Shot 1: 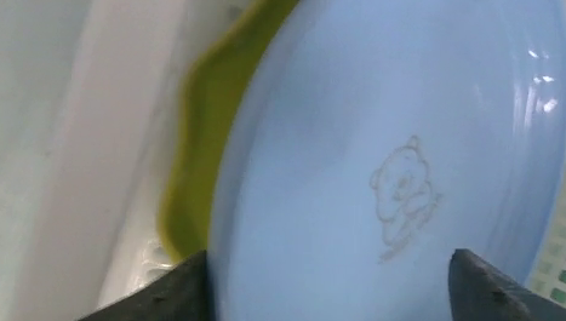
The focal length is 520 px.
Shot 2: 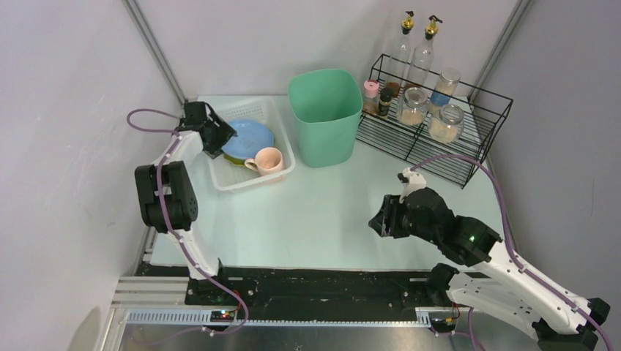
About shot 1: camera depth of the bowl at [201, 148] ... 187 mm
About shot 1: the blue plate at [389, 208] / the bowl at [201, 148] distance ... 69 mm
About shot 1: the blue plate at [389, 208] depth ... 180 mm
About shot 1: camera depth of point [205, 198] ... 192 mm
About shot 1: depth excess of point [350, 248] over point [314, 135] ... 27 mm
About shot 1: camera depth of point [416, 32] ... 151 mm
